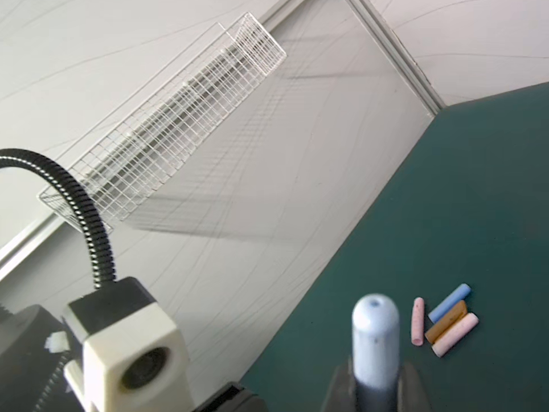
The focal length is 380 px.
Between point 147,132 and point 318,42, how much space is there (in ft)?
1.220

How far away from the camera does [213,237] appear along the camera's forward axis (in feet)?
2.548

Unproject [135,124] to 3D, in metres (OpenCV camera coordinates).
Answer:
(-0.215, -0.130, 0.708)

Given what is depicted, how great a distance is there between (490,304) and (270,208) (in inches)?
19.00

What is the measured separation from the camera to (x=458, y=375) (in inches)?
14.73

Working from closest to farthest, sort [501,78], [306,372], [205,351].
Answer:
[306,372]
[501,78]
[205,351]

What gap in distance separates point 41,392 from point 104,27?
0.608 metres

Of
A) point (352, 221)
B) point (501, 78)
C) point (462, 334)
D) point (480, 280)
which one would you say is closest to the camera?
point (462, 334)

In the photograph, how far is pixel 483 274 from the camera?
0.425 metres

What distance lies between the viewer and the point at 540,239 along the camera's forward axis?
383 millimetres

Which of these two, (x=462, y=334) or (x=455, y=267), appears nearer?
(x=462, y=334)

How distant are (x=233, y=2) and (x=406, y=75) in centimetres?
40.0

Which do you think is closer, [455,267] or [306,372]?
[455,267]

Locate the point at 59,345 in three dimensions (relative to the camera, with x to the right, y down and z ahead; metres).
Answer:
(-0.111, 0.070, 0.260)

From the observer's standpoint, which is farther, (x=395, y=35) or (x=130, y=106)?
(x=395, y=35)

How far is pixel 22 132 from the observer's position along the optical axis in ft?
2.314

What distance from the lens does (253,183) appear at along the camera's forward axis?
2.584 ft

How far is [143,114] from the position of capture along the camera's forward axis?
2.329 feet

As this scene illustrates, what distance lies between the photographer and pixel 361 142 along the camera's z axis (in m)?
0.837

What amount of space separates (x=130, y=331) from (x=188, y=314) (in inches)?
24.19

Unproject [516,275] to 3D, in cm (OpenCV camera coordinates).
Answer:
(26.7, 7.5, 38.1)

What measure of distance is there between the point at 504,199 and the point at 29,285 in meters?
0.722

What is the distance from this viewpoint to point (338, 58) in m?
0.812
